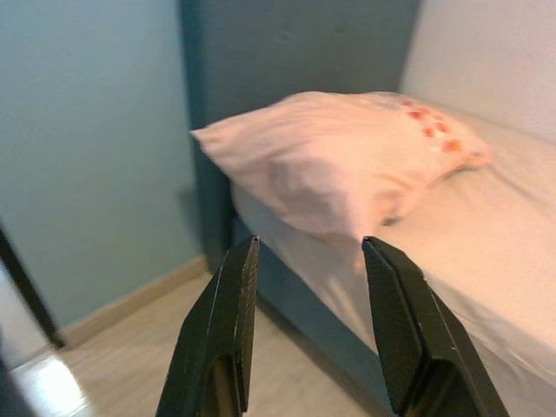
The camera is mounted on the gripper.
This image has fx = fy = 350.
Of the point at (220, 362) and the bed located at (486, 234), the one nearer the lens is the point at (220, 362).
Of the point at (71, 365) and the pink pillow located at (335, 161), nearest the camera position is the pink pillow located at (335, 161).
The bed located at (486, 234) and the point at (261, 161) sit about 17 in from each other.
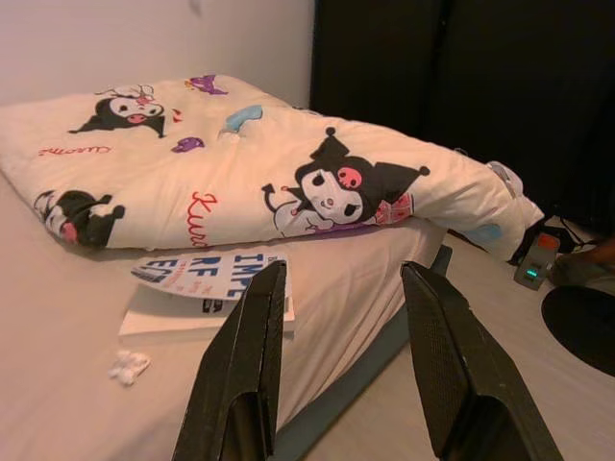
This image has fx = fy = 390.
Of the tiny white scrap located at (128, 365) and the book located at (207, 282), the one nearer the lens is the tiny white scrap.
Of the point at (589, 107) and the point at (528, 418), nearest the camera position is the point at (528, 418).
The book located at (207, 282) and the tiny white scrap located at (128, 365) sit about 5 in from each other.
